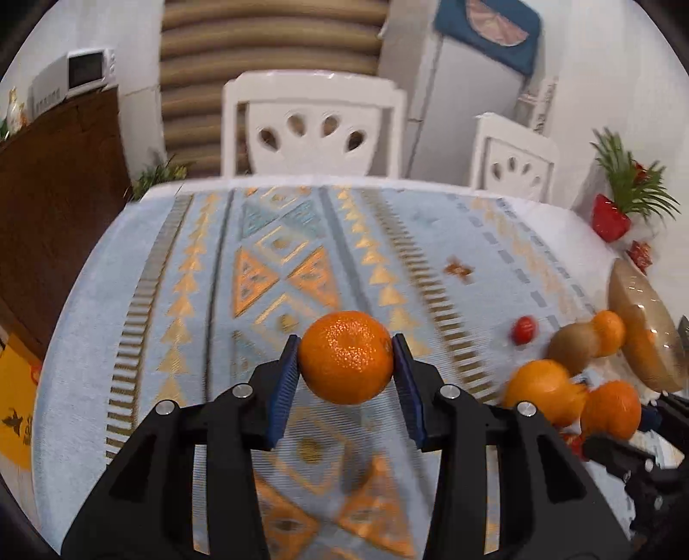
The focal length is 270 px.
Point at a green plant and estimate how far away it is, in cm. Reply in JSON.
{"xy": [163, 172], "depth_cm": 129.2}
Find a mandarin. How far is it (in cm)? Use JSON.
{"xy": [345, 350], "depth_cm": 10.0}
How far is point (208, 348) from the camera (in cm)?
17.7
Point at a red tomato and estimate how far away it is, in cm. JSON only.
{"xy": [525, 329], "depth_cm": 20.5}
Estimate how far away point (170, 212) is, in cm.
29.1
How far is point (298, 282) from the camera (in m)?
0.238
